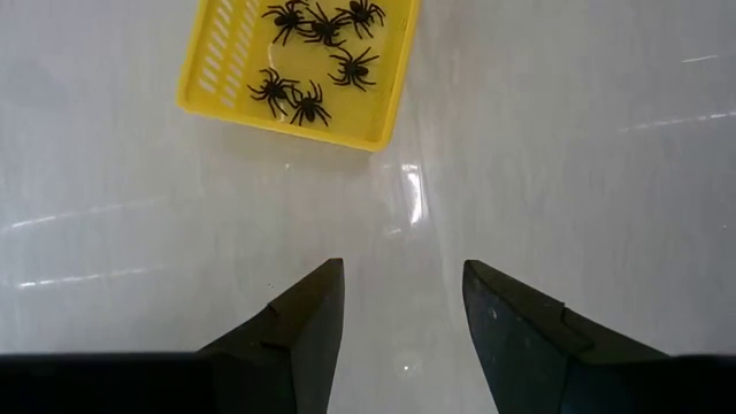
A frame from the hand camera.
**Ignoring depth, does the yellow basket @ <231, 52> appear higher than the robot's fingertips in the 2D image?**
yes

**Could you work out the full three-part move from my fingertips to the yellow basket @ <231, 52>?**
0.095m left; 0.069m up; 0.146m forward

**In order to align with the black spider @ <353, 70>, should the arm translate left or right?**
left

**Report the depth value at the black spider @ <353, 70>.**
about 0.247m

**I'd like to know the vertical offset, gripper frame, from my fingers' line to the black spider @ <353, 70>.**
0.059m up

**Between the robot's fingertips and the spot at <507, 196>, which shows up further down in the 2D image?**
the robot's fingertips

